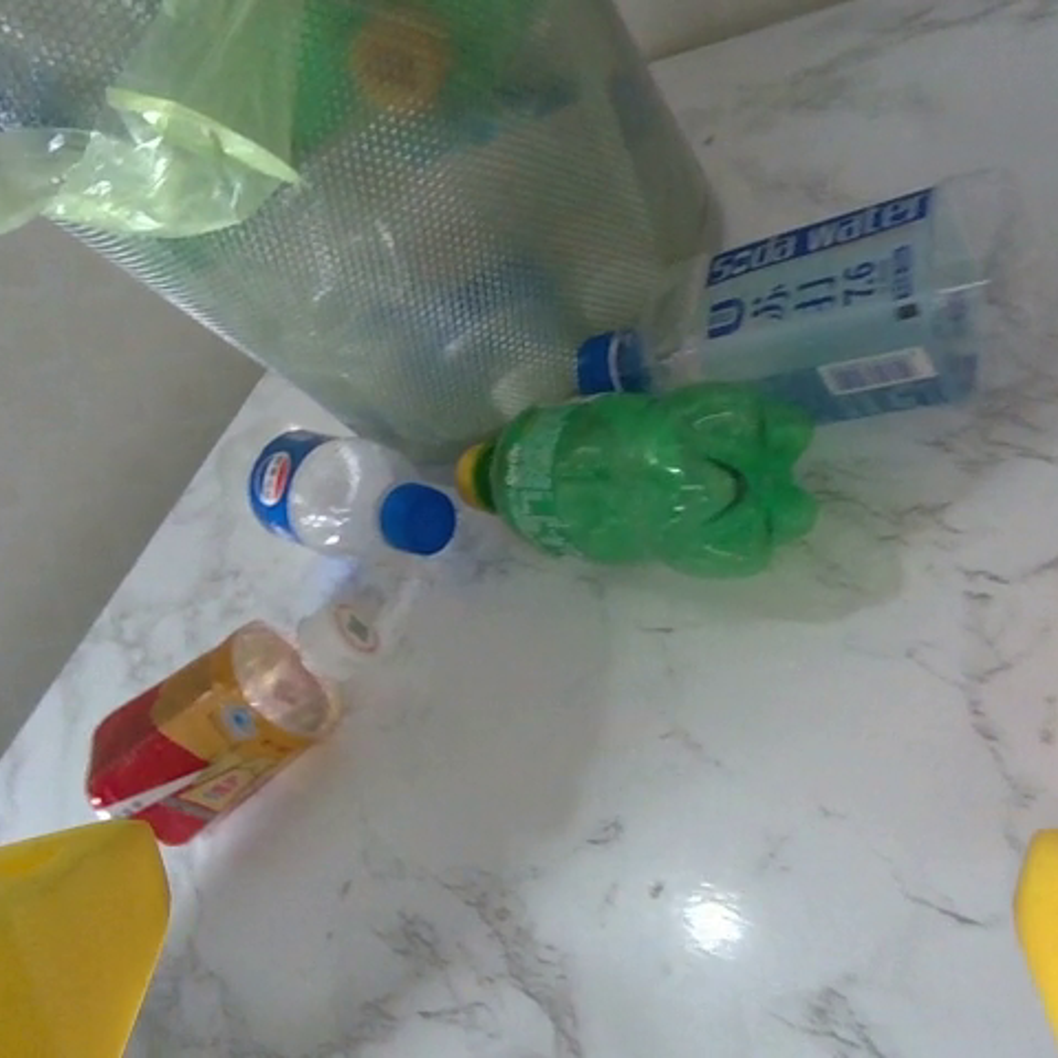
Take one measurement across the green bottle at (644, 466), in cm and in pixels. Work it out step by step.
Actual size ≈ 5.5 cm
Endpoints: (644, 393), (644, 563)
Apparent size = 563 − 393 = 170 px
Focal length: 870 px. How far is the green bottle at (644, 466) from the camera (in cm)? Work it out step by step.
Distance from the camera = focal length × actual size ÷ apparent size = 870 × 5.5 ÷ 170 = 28.1 cm
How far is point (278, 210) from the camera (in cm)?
28.1
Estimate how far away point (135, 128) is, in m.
0.243
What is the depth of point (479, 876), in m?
0.293
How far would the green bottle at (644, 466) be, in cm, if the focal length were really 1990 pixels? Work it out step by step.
Distance from the camera = focal length × actual size ÷ apparent size = 1990 × 5.5 ÷ 170 = 64.4 cm
